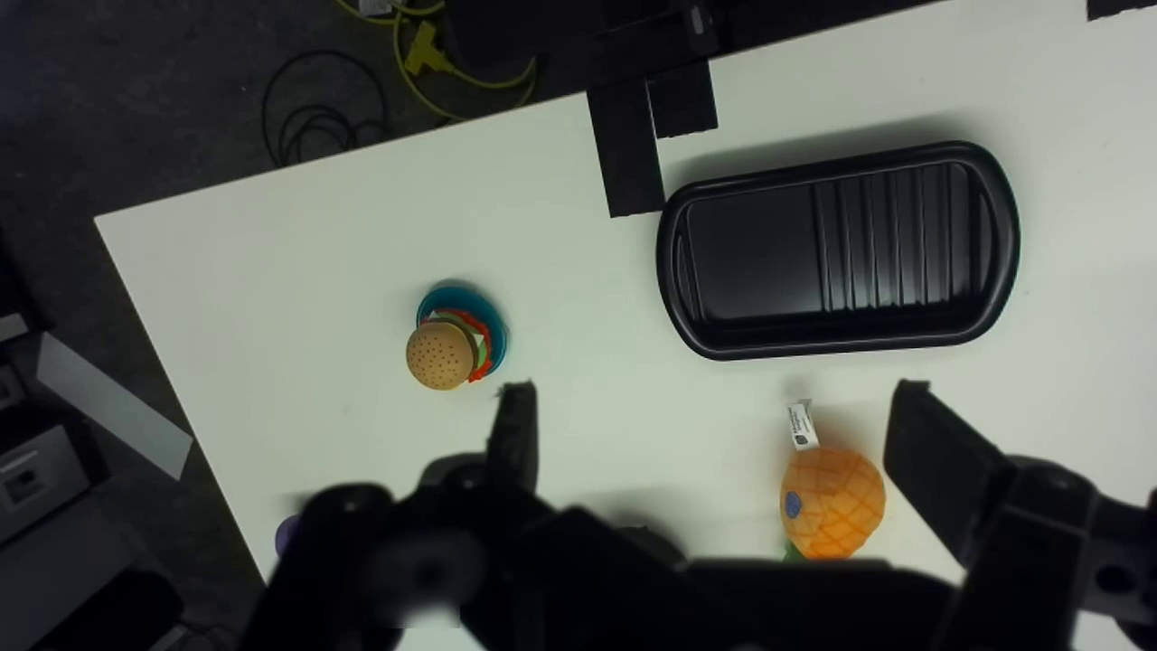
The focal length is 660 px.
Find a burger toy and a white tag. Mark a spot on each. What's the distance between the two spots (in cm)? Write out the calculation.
Burger toy: pixel (456, 346), depth ≈ 62.1 cm
White tag: pixel (805, 439), depth ≈ 56.5 cm
Gap across the image ≈ 31.8 cm
Depth gap = 62.1 - 56.5 = 5.6 cm
Straight-line distance = √(gap across the image² + depth gap²) = √(31.8² + 5.6²) = 32.3 cm
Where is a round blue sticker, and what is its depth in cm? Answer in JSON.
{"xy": [793, 504], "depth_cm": 56.1}
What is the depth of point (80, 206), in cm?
199.0
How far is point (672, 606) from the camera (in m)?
0.08
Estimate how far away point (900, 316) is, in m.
0.52
